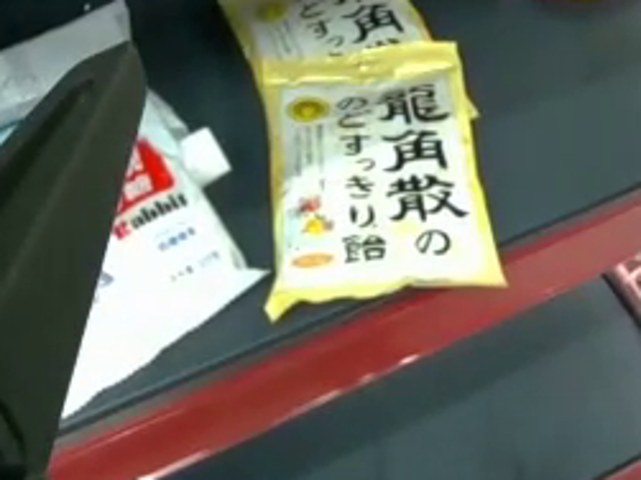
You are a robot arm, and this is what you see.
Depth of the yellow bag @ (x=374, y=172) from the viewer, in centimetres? 50.1 centimetres
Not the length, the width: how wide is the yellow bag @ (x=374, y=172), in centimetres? 12.0 centimetres
